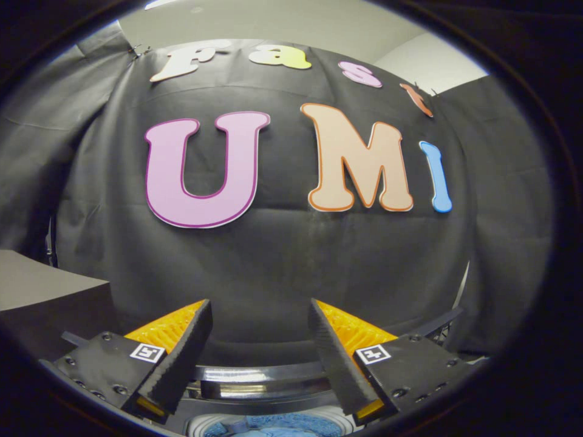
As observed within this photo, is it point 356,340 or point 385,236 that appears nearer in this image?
point 356,340

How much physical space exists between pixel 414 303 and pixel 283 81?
85.2cm

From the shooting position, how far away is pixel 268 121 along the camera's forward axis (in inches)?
16.18

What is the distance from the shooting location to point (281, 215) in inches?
15.85

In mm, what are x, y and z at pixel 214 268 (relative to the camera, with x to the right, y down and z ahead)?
(-155, 118, 373)

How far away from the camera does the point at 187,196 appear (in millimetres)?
373

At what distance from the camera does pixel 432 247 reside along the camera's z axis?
49.7 centimetres

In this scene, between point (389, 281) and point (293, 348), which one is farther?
point (389, 281)

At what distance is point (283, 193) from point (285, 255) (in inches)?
5.73

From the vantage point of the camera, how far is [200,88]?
0.400 meters

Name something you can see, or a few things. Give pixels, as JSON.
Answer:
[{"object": "washing machine", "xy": [263, 388]}]

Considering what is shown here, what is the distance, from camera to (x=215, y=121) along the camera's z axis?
0.393 metres

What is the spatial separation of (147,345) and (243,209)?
1.139 ft

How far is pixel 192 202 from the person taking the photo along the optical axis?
374mm

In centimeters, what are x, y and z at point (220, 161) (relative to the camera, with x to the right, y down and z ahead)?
(-15.0, -14.2, 39.2)

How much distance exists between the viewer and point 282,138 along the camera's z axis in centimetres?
41.9

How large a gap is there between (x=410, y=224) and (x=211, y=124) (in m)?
0.585

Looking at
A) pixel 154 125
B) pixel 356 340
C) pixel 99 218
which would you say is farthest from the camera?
pixel 154 125
